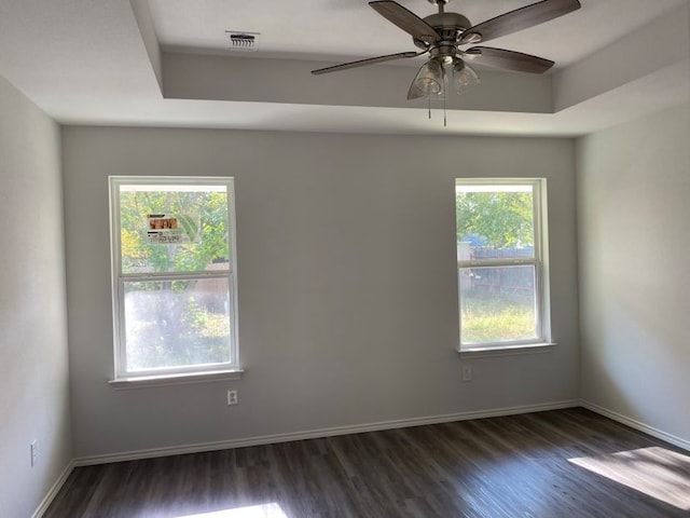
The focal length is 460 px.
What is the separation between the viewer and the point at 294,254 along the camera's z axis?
3.56 m

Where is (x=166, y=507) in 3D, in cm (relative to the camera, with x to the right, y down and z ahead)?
(-103, 143, 266)

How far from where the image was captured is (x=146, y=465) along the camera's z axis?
3.19m

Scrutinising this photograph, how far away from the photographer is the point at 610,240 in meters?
3.80

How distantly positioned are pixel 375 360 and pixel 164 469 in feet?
5.57

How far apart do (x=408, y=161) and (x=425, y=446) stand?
86.6 inches

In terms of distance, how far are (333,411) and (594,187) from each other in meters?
2.89

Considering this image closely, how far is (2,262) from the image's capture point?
7.40 feet

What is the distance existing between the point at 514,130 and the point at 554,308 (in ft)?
5.26

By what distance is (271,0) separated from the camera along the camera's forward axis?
2.16 m

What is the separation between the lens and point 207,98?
276 centimetres

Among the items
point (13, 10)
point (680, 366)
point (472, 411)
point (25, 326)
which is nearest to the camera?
point (13, 10)

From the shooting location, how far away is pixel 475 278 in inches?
158

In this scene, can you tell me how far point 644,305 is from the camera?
11.5ft

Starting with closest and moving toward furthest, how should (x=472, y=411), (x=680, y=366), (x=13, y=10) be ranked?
(x=13, y=10) → (x=680, y=366) → (x=472, y=411)

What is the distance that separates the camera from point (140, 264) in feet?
11.2

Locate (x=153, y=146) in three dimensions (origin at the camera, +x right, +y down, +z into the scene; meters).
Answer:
(-1.38, -0.81, 3.32)

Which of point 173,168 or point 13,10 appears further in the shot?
point 173,168

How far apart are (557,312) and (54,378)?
3.94 metres

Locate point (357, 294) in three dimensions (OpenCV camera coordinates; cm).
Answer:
(10, 28, 368)

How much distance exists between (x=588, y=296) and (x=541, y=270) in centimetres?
45

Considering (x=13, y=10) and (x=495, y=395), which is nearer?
(x=13, y=10)

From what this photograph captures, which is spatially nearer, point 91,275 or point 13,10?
point 13,10
